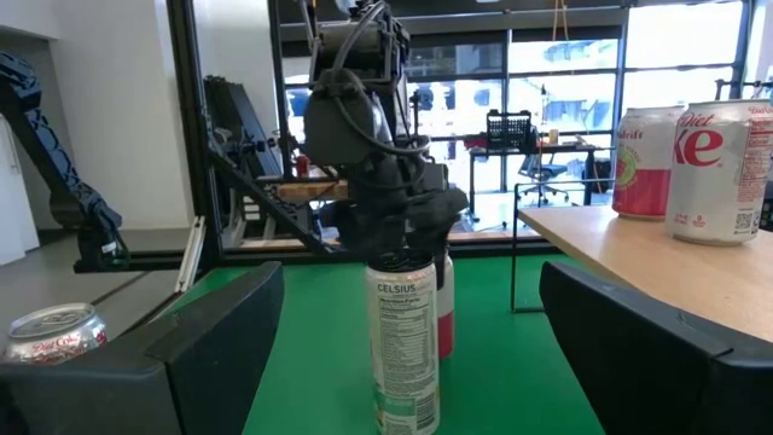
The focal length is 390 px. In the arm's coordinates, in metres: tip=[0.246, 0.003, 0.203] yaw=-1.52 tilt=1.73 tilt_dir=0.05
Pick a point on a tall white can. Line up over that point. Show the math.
Tall white can: at (405, 351)
Where the gripper would land: below the picture
Offset right in the picture ≈ 0.001 m
Offset up in the picture ≈ 0.151 m
Picture right, in the arm's axes = (cos(yaw), sin(yaw)) = (cos(-1.52), sin(-1.52)) = (0.051, -0.999)
Picture up, in the arm's axes = (-sin(yaw), cos(yaw)) = (0.999, 0.051)
Move = offset right · picture right + offset up · picture up = 0.001 · (0.051, -0.999) + 0.151 · (0.999, 0.051) = (0.151, 0.007) m
New position = tip + move = (0.246, 0.003) + (0.151, 0.007) = (0.397, 0.010) m
Length of the move = √(0.151² + 0.007²) = 0.151 m
Lined up before the move (within 0.02 m)? 0.151 ≥ 0.02, so no
